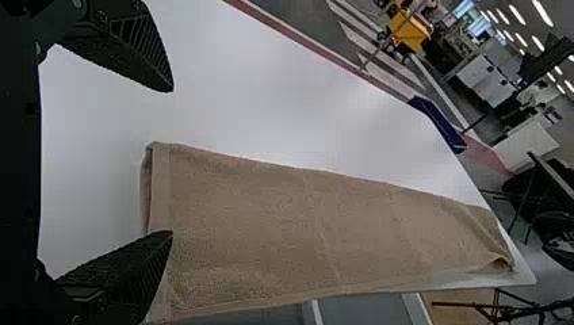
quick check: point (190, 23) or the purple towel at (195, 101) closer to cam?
The camera can't see the purple towel from here.
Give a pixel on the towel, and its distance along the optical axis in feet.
(271, 224), 1 foot
